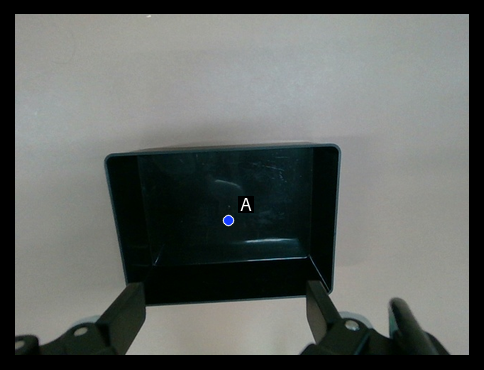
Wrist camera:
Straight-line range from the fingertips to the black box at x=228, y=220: 12.5 in.
